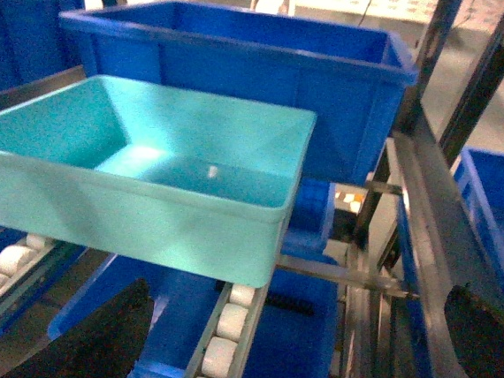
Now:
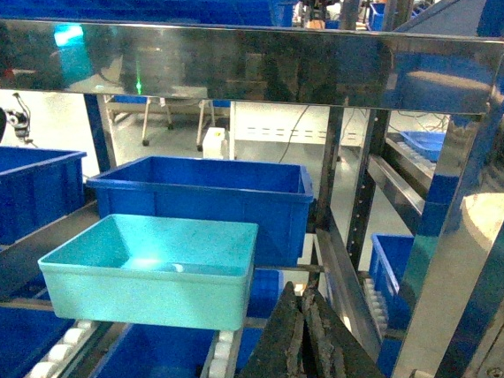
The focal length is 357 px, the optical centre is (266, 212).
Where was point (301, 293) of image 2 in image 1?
on the gripper
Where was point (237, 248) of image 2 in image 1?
[281, 148]
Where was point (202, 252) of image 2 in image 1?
[229, 147]
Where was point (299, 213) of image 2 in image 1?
[385, 101]
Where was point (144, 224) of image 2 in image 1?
[145, 97]
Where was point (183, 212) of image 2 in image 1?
[204, 82]
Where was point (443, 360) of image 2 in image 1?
out of view
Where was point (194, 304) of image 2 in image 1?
[196, 240]
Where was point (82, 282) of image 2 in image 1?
[17, 180]
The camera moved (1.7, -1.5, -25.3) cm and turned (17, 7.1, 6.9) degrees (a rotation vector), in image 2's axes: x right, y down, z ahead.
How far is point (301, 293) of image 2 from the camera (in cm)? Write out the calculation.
Same point in image 1: it moves with the camera, so can't triangulate
Depth ≈ 9.1 cm
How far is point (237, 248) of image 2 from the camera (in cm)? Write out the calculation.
Same point in image 1: (281, 148)
Lens distortion: small
With the camera's turn undone = (281, 148) rotated by (-17, -7.1, -6.9) degrees = (235, 256)
Disparity in y = 256 - 248 = 8 px, too small to triangulate
Depth ≈ 73.9 cm
